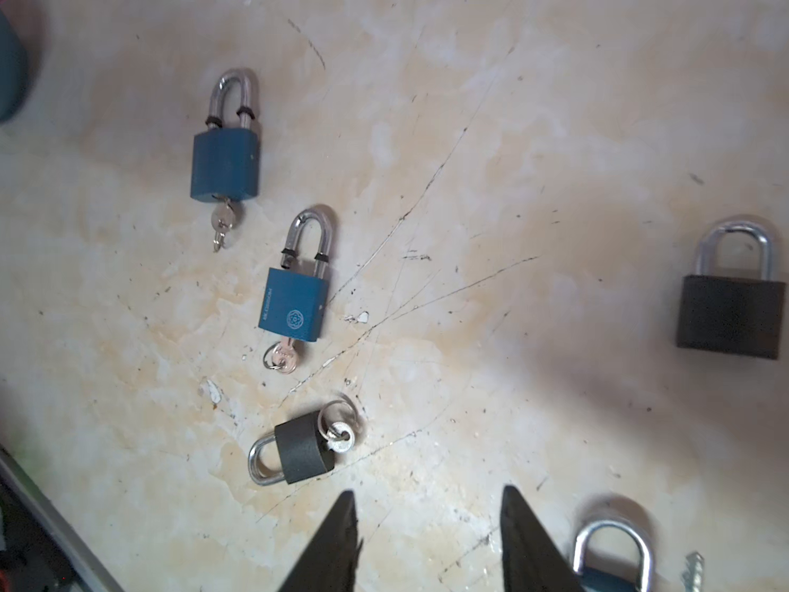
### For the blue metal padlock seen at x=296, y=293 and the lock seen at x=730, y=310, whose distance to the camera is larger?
The blue metal padlock is further away.

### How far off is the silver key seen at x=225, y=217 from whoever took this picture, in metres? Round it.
Approximately 0.23 metres.

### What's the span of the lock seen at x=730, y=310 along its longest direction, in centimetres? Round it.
5 centimetres.

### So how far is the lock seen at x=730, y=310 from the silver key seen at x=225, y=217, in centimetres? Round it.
About 27 centimetres apart.

